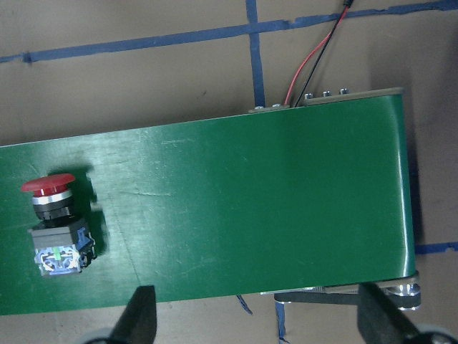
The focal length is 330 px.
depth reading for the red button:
26.7 centimetres
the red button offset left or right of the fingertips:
15.5 centimetres to the left
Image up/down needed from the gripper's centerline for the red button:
up
